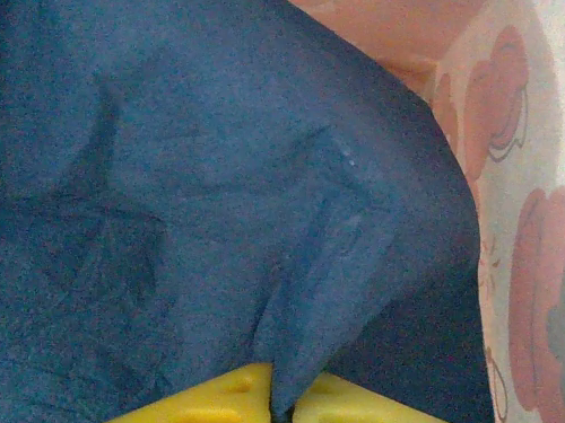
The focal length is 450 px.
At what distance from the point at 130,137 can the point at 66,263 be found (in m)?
0.040

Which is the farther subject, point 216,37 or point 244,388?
point 216,37

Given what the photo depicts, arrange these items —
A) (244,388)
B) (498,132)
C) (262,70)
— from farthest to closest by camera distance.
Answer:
(498,132) → (262,70) → (244,388)

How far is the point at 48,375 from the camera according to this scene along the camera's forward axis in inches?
4.39

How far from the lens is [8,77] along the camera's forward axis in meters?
0.121

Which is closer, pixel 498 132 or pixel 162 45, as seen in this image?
pixel 162 45

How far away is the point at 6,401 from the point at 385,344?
3.82 inches

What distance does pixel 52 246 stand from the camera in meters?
0.121

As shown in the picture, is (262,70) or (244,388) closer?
(244,388)

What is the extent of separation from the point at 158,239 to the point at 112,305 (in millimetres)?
22

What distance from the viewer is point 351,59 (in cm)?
12.1

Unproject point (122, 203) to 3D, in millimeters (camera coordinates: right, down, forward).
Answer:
(-43, -2, 118)

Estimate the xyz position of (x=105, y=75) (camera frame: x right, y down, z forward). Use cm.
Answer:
(-4.4, -3.4, 11.1)

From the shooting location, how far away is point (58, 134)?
0.117 meters

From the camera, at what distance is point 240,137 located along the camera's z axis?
4.19 inches

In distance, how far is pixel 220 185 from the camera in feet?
0.361

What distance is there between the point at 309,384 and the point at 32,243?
0.089 m

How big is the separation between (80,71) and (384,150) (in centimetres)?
7.9

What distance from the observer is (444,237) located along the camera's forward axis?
0.350ft

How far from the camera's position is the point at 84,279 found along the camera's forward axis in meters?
0.119

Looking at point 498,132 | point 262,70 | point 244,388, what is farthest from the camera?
point 498,132

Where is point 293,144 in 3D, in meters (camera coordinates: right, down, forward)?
(0.003, -0.016, 0.106)

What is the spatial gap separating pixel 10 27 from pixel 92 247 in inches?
2.52
